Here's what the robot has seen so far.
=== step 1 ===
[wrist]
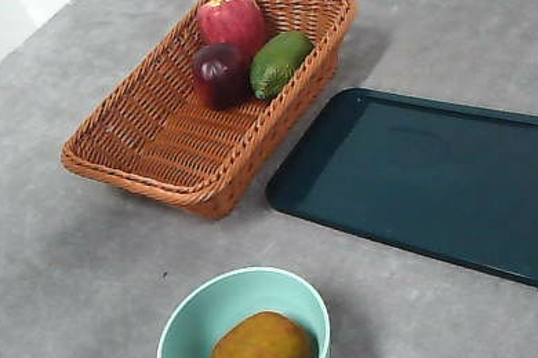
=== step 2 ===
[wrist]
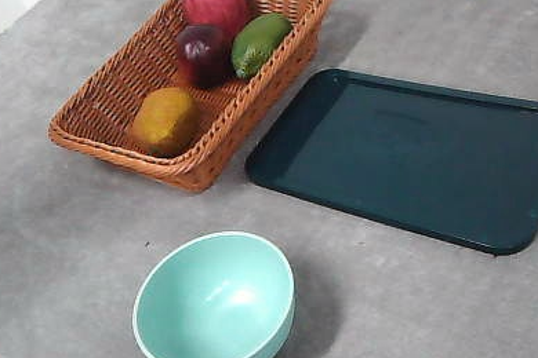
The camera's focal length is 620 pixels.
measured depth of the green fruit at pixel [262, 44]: 61.6 cm
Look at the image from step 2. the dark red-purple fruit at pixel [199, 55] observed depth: 63.1 cm
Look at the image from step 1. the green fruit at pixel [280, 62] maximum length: 7.6 cm
